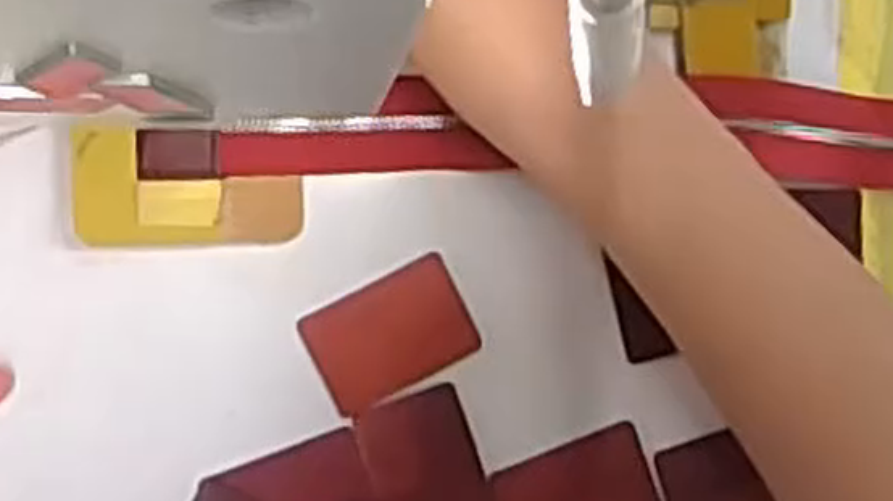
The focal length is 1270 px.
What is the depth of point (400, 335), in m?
0.405
